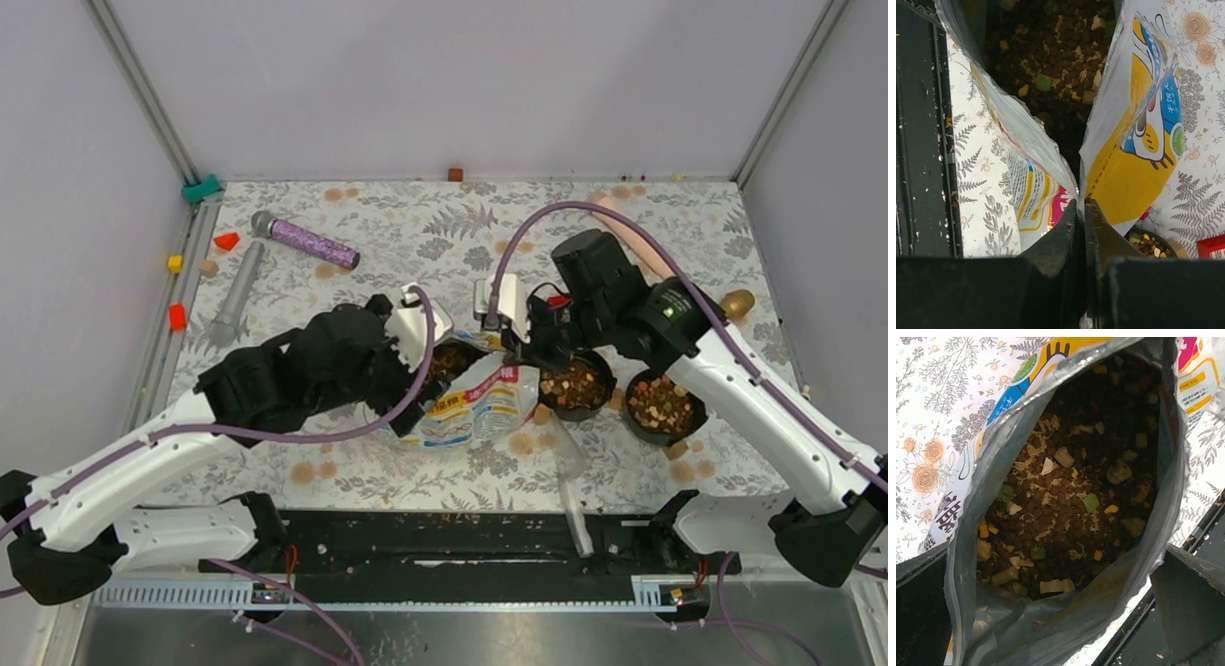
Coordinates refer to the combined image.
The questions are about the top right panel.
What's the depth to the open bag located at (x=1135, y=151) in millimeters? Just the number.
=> 185
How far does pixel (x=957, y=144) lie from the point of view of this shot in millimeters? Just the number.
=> 391
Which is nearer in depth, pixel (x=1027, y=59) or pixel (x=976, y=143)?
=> pixel (x=1027, y=59)
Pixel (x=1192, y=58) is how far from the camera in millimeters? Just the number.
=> 402
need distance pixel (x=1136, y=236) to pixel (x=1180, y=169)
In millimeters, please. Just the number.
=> 117
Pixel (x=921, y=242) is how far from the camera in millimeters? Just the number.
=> 389
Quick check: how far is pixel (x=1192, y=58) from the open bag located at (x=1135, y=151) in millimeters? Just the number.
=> 293
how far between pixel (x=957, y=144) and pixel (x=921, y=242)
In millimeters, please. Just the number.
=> 132
